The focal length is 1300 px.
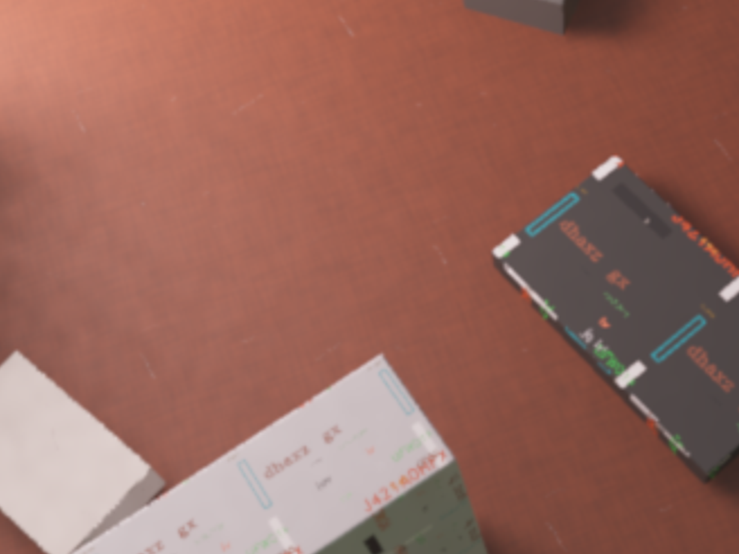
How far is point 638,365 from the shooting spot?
0.717m

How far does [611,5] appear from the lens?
2.803 feet

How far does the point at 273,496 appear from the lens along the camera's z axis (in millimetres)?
527

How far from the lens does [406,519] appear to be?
0.543 metres

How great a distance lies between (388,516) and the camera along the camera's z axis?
52.8 centimetres

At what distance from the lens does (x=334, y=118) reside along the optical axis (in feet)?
2.786

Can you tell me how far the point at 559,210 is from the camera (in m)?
0.768

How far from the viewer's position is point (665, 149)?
2.623 ft
